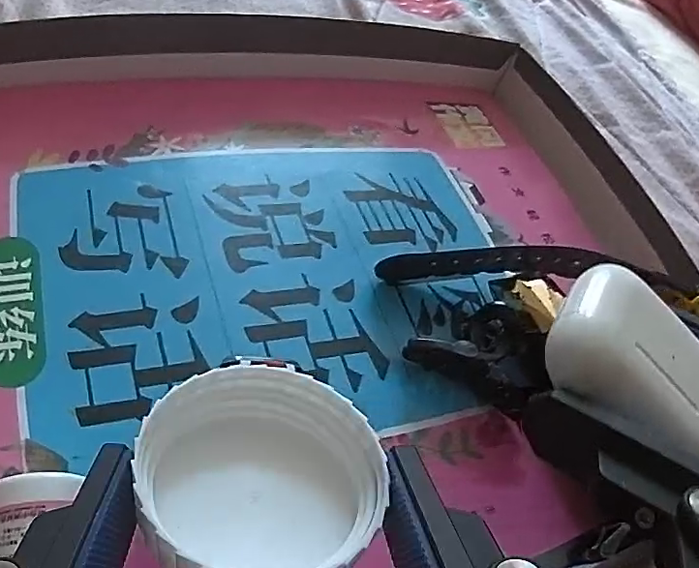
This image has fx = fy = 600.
Of the spot at pixel 3,232 and the spot at pixel 358,63, the one farther from the camera is the spot at pixel 358,63.
The spot at pixel 54,238 appears at a camera distance of 17 centimetres.
The spot at pixel 231,126 has a depth from the camera of 22 centimetres.
The depth of the spot at pixel 256,130 is 22 centimetres.
